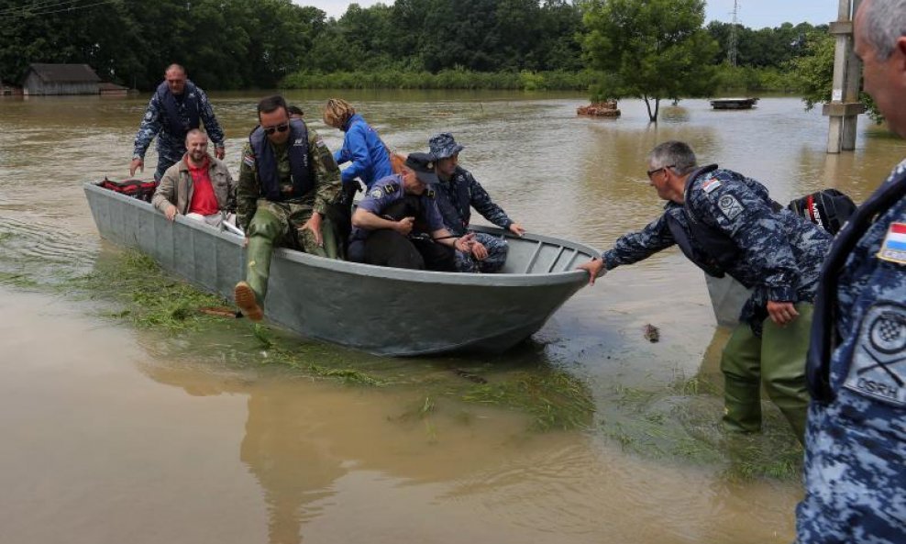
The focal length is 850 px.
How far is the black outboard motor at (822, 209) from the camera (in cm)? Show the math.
Edge pixels: (791, 200), (839, 230)
Real size ~ 30.0 cm
Apparent size = sqrt((839 - 791)**2 + (230 - 200)**2) = 57 px
Distance = focal length * real size / apparent size = 850 * 30.0 / 57 = 447.4 cm
